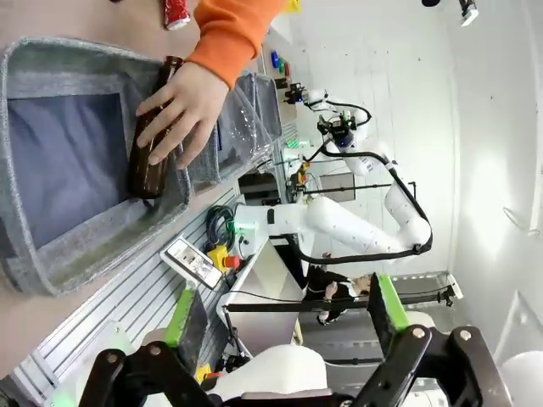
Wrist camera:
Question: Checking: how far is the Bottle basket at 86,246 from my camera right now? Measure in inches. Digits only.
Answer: 12.5

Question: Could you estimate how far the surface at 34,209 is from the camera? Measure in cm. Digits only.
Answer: 25.2

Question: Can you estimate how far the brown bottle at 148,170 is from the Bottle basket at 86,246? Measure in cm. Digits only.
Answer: 12.9

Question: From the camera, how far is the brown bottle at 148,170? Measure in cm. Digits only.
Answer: 38.1

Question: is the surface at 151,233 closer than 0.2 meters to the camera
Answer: no

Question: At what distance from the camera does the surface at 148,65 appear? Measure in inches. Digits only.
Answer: 14.4

